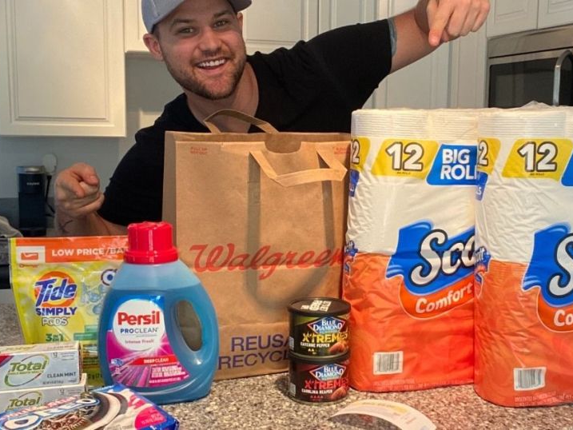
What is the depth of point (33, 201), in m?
2.967
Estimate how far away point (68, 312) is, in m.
0.774
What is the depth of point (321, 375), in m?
0.726
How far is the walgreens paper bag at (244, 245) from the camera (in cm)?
78.5
